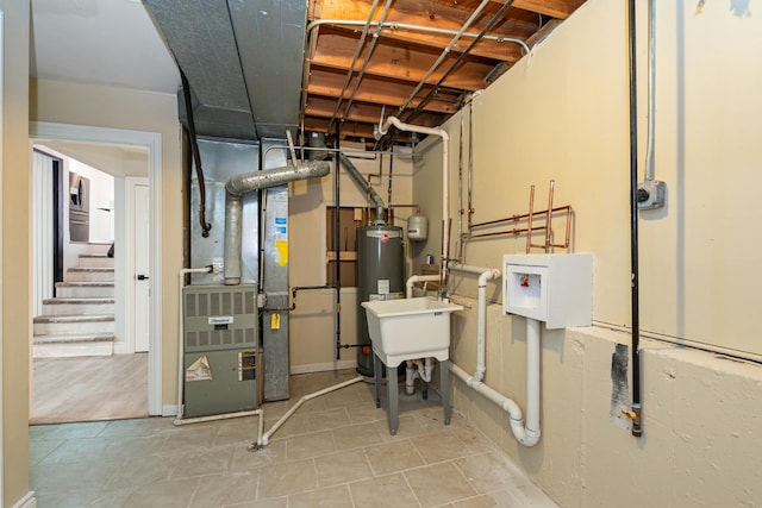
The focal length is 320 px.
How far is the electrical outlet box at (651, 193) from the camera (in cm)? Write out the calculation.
Endpoints: (651, 180), (651, 210)
True size ~ 11.3 cm
Size in the image = 210 - 180 = 30 px
Depth = focal length * true size / size in the image = 320 * 11.3 / 30 = 120.5 cm
